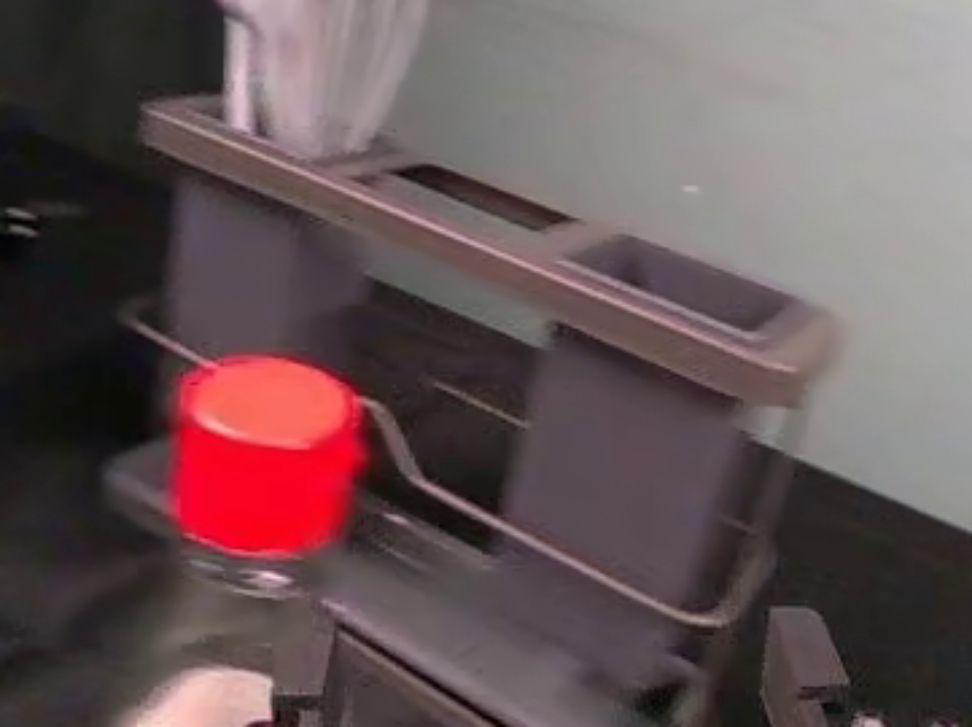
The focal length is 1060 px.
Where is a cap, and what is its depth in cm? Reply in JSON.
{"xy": [270, 429], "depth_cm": 17.0}
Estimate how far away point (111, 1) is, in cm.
93.3
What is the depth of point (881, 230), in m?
0.808
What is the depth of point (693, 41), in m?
0.845
